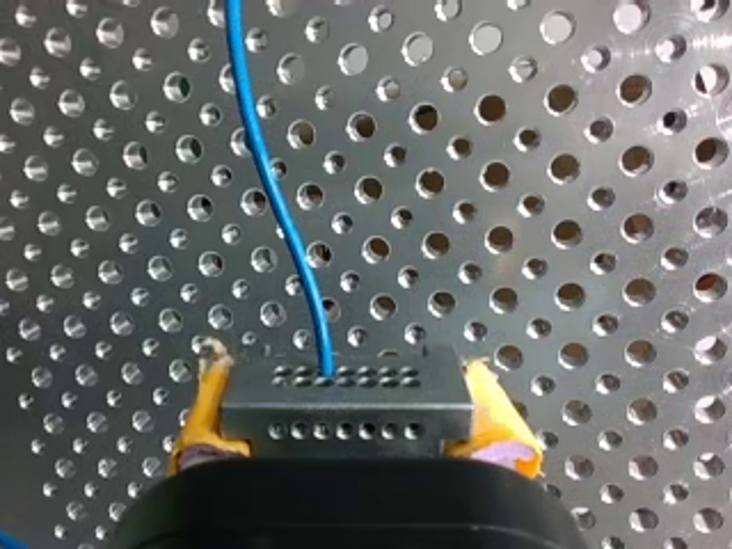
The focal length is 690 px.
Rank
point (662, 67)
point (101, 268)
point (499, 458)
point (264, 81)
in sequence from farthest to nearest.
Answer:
point (101, 268)
point (264, 81)
point (662, 67)
point (499, 458)

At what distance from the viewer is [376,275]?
232mm

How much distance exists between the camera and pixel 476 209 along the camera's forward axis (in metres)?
0.221

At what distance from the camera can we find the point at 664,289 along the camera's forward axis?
0.217m

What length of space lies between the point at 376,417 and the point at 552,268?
0.422ft

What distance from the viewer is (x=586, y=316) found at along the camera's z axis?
223 mm

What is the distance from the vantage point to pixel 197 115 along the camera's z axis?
22.9cm

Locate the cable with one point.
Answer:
[266, 177]

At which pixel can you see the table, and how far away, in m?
(589, 229), 0.216 m

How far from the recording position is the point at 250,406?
109 millimetres

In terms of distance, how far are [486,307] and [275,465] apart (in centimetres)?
15.5

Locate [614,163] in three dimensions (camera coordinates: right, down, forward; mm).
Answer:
(74, -33, 210)

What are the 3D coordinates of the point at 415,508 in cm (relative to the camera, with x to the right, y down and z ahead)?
(0.5, 2.6, 7.6)

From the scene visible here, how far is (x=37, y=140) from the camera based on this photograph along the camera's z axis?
24.2 cm

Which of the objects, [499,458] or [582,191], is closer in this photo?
[499,458]

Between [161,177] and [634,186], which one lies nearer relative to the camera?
[634,186]

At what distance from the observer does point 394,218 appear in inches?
8.93

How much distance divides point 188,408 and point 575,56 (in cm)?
18.0

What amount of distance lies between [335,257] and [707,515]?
15.2 centimetres

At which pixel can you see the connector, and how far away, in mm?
(346, 403), 108 mm
